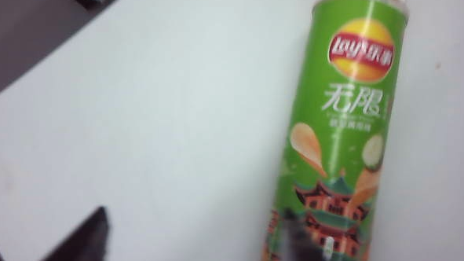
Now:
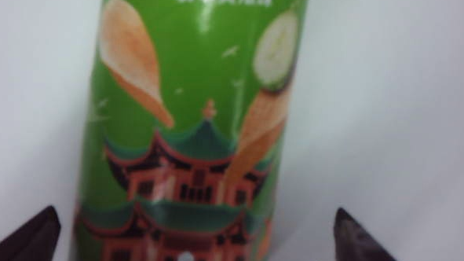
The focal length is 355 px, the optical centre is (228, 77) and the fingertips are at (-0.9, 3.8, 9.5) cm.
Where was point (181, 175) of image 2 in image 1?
[329, 200]
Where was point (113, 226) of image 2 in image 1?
[297, 219]
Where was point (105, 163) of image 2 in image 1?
[294, 192]
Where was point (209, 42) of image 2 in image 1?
[342, 143]
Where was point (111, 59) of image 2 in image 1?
[298, 147]
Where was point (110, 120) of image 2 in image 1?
[296, 174]
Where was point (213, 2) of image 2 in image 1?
[345, 127]
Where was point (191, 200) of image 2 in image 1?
[333, 212]
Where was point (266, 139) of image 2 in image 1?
[368, 192]
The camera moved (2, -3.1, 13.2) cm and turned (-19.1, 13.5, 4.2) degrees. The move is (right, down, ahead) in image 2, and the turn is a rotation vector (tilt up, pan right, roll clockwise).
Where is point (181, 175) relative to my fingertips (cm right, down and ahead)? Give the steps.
Match in image 1: (329, 200)
Lens distortion: small
Without the rotation = (329, 200) rotated by (19.1, -13.5, -4.2) degrees = (243, 70)
Disparity in y = 70 - 175 = -105 px
Pixels from centre = 70 - 77 = -7 px
Depth = (focal length * move down - pixels from centre * move ahead) / disparity = (355 * (-3.1) - (-7) * 13.2) / (-105) = (-1100.5 - (-92.4)) / (-105) = -1008.1 / (-105) = 9.6 cm
Right of the camera = (x - centre x) * depth / focal length = (181 - 228) * 9.6 / 355 = -1.3 cm
Down from the camera = (y - centre y) * depth / focal length = (175 - 77) * 9.6 / 355 = 2.7 cm
From the fingertips = (right, down, depth) - fingertips = (-1.3, 2.7, 9.6) - (-0.9, 3.8, 9.5) = (-0.4, -1.1, 0.1) cm
Would the fingertips close on that exact spot? maybe
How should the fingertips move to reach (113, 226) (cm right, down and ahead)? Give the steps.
Match in image 1: (297, 219)
Lens distortion: small
Without the rotation = (297, 219) rotated by (19.1, -13.5, -4.2) degrees = (215, 90)
Disparity in y = 90 - 226 = -136 px
Pixels from centre = 90 - 77 = 13 px
Depth = (focal length * move down - pixels from centre * move ahead) / disparity = (355 * (-3.1) - 13 * 13.2) / (-136) = (-1100.5 - 171.6) / (-136) = -1272.1 / (-136) = 9.4 cm
Right of the camera = (x - centre x) * depth / focal length = (113 - 228) * 9.4 / 355 = -3.0 cm
Down from the camera = (y - centre y) * depth / focal length = (226 - 77) * 9.4 / 355 = 3.9 cm
From the fingertips = (right, down, depth) - fingertips = (-3.0, 3.9, 9.4) - (-0.9, 3.8, 9.5) = (-2.1, 0.1, -0.1) cm
Would the fingertips close on that exact spot? maybe
